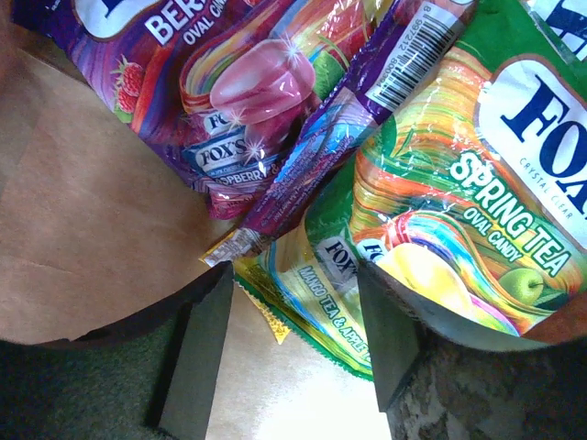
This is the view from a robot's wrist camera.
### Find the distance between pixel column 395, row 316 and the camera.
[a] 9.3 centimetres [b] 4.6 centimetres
a

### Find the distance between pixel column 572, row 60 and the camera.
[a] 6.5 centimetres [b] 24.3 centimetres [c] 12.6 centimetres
c

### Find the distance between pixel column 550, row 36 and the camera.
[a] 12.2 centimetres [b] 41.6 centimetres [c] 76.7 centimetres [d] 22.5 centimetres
a

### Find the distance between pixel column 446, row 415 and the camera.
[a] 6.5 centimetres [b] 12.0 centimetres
a

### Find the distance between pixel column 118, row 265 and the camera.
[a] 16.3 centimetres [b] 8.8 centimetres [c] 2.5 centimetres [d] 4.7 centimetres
a

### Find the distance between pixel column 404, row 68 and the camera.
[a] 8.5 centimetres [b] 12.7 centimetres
b

